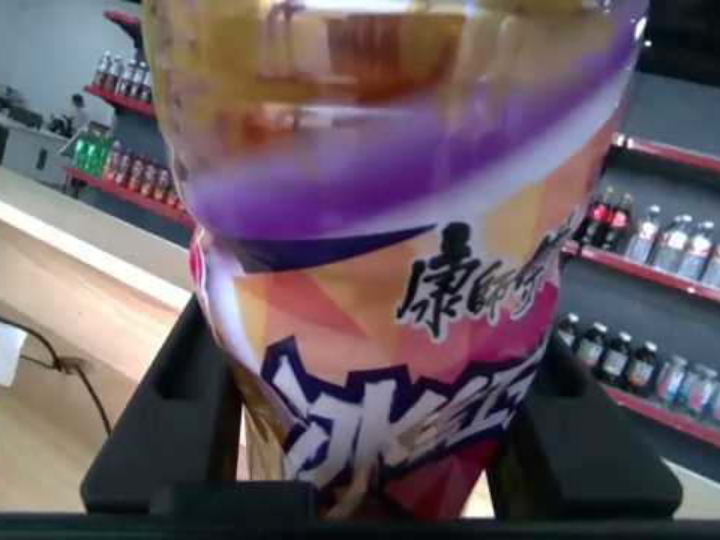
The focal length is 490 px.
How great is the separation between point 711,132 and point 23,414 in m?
2.194

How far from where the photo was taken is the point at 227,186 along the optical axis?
59 millimetres

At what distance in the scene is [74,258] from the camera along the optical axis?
23.96 inches

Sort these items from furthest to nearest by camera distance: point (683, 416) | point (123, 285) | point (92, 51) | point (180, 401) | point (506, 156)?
point (92, 51), point (683, 416), point (123, 285), point (180, 401), point (506, 156)

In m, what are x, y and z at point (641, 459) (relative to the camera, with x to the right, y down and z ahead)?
(0.041, 0.028, 0.076)

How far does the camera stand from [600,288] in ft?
6.145

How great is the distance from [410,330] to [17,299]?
760 mm

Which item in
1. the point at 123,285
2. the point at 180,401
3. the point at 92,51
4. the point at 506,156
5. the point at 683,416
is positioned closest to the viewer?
the point at 506,156

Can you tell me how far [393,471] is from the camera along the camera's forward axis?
80 millimetres

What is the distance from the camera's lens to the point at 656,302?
1818 millimetres

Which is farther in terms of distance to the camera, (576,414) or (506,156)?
(576,414)

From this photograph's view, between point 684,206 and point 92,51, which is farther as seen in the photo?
point 92,51

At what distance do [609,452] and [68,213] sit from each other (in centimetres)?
67.0

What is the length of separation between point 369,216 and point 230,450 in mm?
49

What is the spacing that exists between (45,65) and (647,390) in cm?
425.8

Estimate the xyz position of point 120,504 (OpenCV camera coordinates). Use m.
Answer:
(-0.033, 0.032, 0.063)

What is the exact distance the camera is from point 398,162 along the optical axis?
0.180 feet

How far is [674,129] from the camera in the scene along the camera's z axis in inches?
73.86

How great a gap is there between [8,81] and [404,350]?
15.612 feet

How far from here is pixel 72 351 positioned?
60.1cm

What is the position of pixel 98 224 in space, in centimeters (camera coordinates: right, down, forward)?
(-33.0, -5.7, 58.9)

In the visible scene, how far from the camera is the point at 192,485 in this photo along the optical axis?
0.064 m
